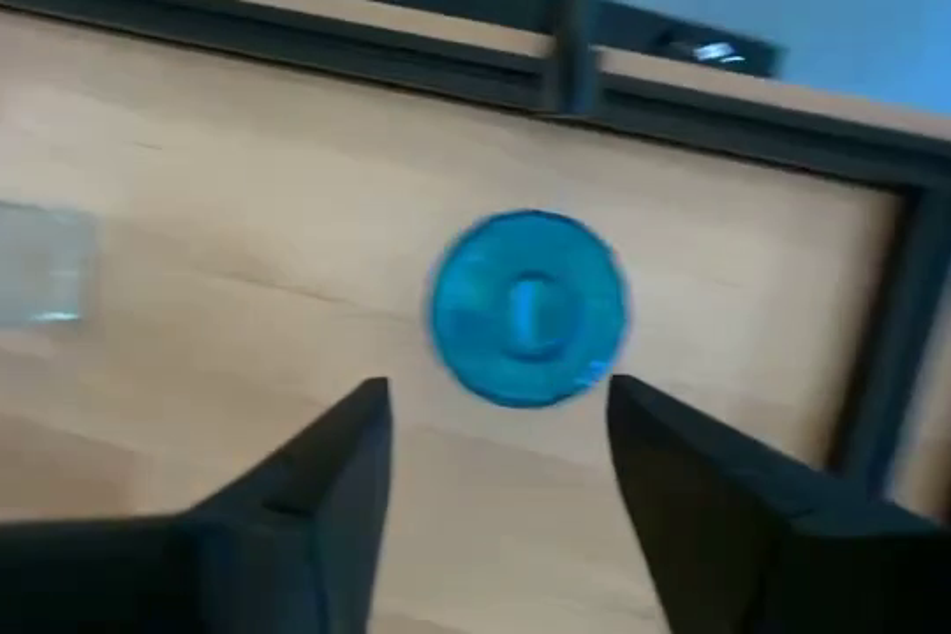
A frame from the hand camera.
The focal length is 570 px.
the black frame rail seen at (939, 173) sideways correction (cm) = right 19.3
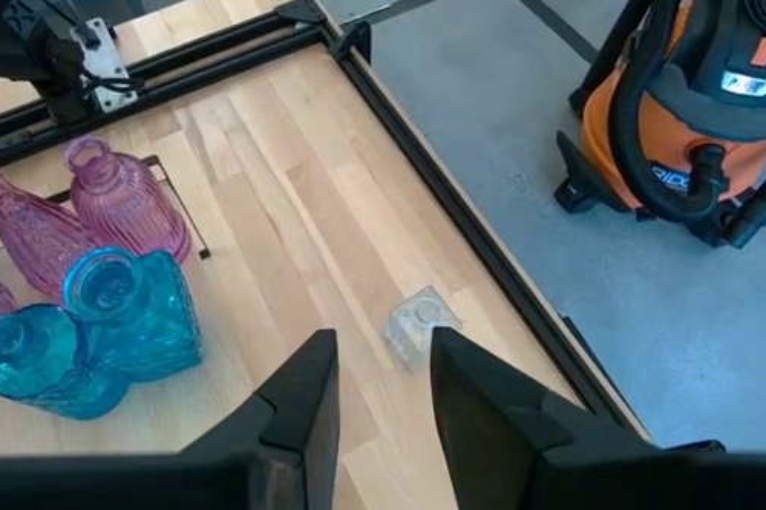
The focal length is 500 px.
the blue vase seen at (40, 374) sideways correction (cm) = left 18.4
